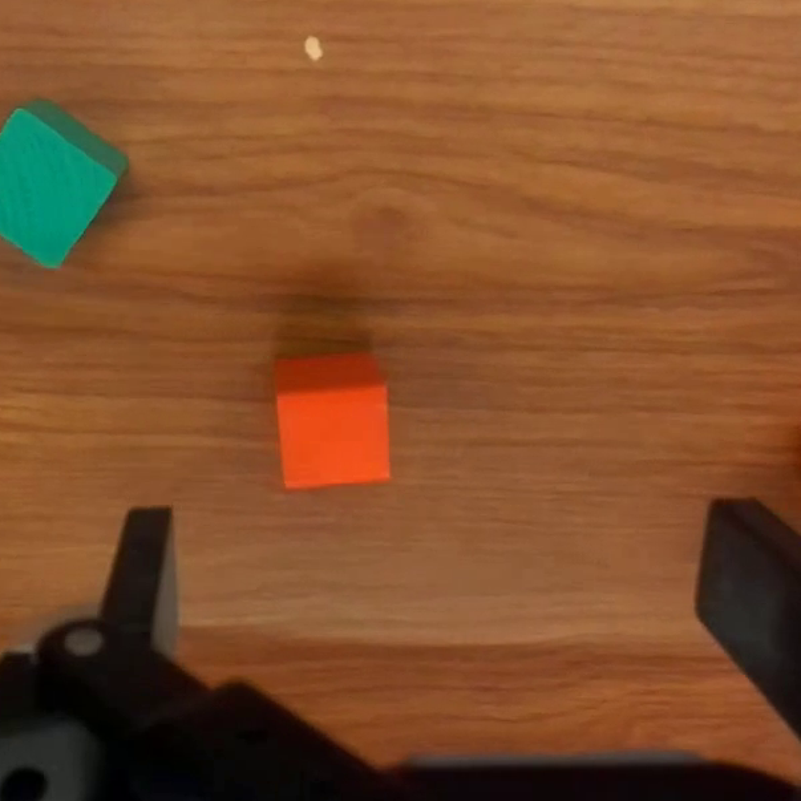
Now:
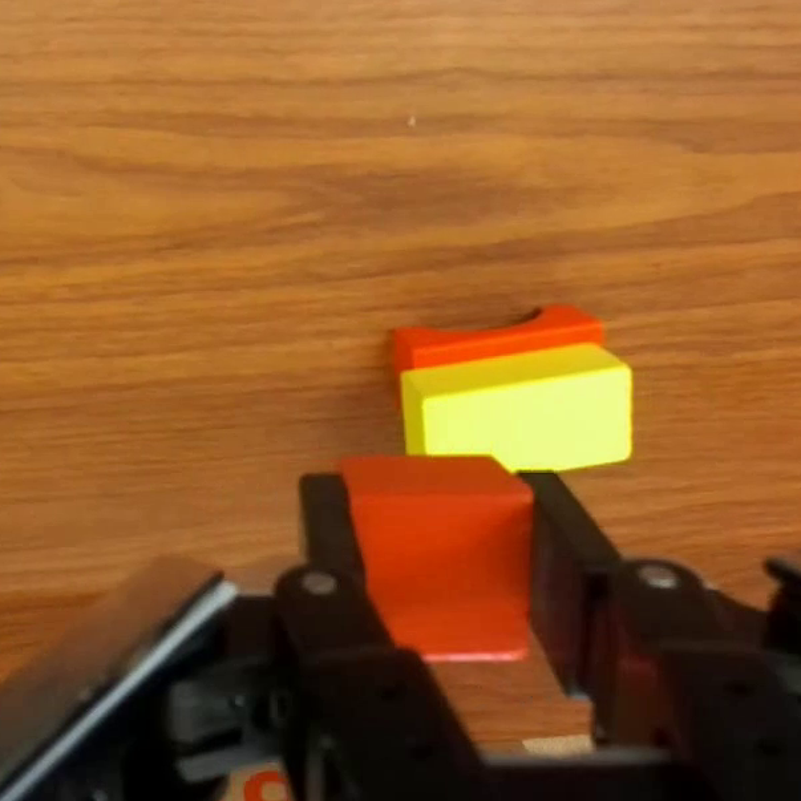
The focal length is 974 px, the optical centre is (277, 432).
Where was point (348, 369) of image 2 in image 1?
[759, 448]
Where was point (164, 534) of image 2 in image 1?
[515, 597]
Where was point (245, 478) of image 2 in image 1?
[616, 549]
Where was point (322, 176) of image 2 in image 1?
[788, 238]
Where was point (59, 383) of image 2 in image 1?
[443, 433]
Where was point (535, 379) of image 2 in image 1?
out of view
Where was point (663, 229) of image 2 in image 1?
out of view
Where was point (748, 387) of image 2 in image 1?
out of view
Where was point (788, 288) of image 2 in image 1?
out of view
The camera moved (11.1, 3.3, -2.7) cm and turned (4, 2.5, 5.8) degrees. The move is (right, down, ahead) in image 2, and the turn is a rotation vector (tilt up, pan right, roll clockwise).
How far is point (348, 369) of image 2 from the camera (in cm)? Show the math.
Same point in image 1: (759, 448)
Lens distortion: small
Corrected for the turn = (759, 448) rotated by (-4, -2.5, -5.8) degrees = (711, 469)
Parallax in x = 711 - 348 = 363 px
Pixels from centre = 711 - 277 = 434 px
Depth = (focal length * move right - pixels from centre * move ahead) / parallax = (974 * 11.1 - 434 * (-2.7)) / 363 = (10811.4 - (-1171.8)) / 363 = 11983.2 / 363 = 33.0 cm
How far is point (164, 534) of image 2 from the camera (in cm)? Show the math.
Same point in image 1: (515, 597)
Lens distortion: small
Corrected for the turn = (515, 597) rotated by (-4, -2.5, -5.8) degrees = (492, 643)
Parallax in x = 492 - 164 = 328 px
Pixels from centre = 492 - 277 = 215 px
Depth = (focal length * move right - pixels from centre * move ahead) / parallax = (974 * 11.1 - 215 * (-2.7)) / 328 = (10811.4 - (-580.5)) / 328 = 11391.9 / 328 = 34.7 cm
